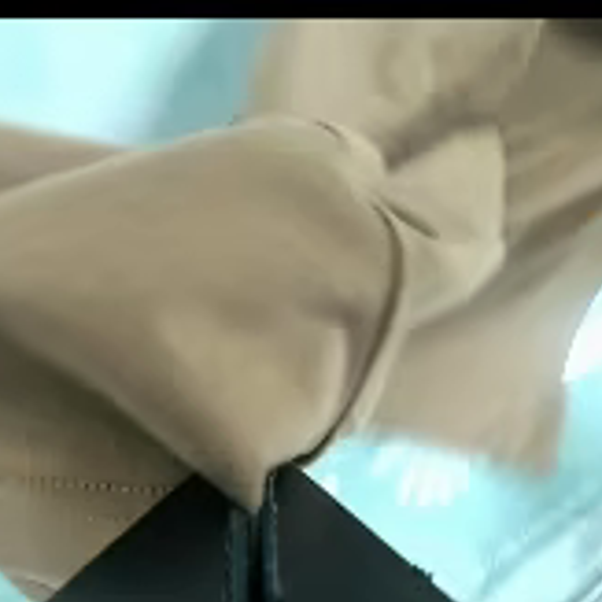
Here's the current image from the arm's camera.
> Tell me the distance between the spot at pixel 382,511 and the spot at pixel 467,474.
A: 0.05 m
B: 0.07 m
B
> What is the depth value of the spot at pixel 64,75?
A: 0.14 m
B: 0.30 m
B
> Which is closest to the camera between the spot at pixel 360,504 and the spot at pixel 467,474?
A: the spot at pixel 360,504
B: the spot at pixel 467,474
A
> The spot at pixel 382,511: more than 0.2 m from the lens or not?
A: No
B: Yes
B
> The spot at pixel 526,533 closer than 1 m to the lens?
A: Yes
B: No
A
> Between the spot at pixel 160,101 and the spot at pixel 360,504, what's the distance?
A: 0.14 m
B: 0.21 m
B
